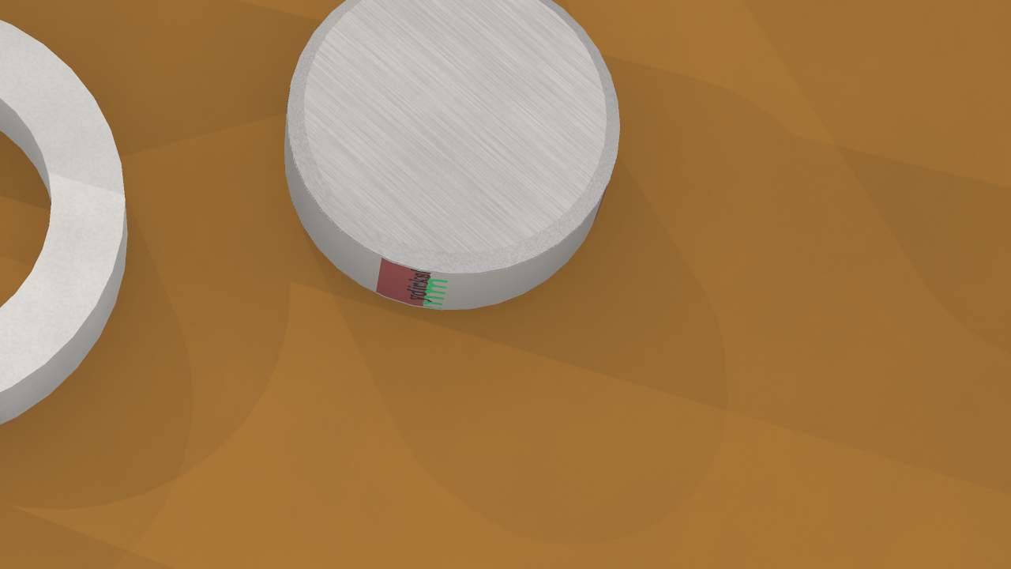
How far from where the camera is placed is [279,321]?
72.1 cm

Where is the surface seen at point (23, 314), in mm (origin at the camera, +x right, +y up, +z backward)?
(-119, -7, -690)

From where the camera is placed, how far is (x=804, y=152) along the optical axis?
75.3 cm

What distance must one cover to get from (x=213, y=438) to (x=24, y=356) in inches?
2.12

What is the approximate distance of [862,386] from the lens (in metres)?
0.731

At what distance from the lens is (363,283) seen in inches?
28.35

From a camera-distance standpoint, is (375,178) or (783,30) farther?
(783,30)

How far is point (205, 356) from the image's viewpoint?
0.716 metres

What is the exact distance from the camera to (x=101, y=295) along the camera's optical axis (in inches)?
27.35

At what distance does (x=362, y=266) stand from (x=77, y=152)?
7.8cm

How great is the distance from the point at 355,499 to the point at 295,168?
85 millimetres

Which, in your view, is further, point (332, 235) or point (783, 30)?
point (783, 30)

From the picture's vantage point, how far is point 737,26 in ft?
2.506

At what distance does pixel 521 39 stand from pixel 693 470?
0.391 ft

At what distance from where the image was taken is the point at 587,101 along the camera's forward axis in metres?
0.713

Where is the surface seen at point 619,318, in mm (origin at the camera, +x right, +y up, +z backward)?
(30, -9, -731)

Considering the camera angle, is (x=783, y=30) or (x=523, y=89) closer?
(x=523, y=89)

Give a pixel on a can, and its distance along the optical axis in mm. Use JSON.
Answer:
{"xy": [449, 145], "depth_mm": 705}
